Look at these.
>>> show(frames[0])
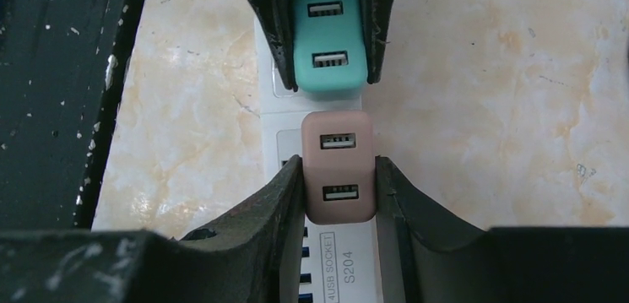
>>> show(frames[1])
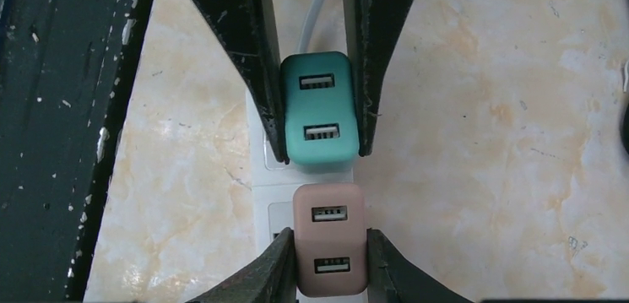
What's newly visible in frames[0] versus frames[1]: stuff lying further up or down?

down

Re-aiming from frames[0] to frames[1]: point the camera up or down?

up

